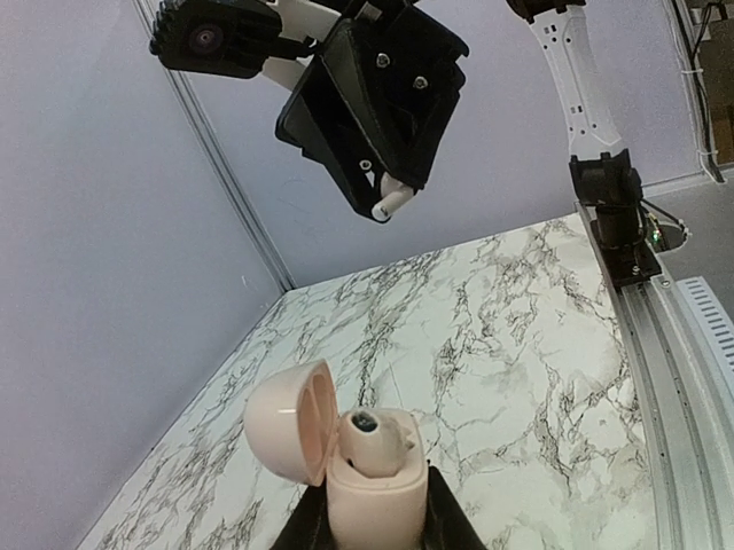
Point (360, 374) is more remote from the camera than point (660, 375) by 23.0 cm.
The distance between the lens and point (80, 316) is 53.1 cm.
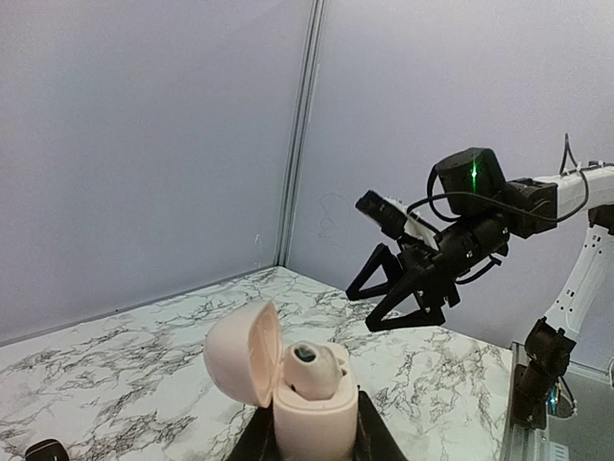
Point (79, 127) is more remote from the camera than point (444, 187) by 11.3 cm.
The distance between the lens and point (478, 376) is 53.3 cm.
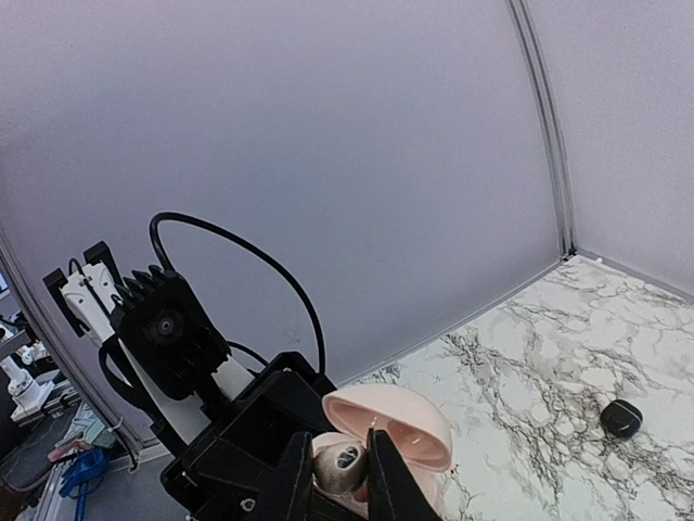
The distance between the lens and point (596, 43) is 45.9 cm.
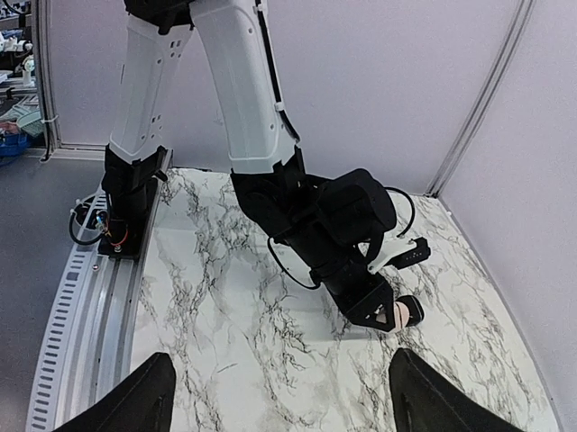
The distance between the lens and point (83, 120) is 57.2 cm.
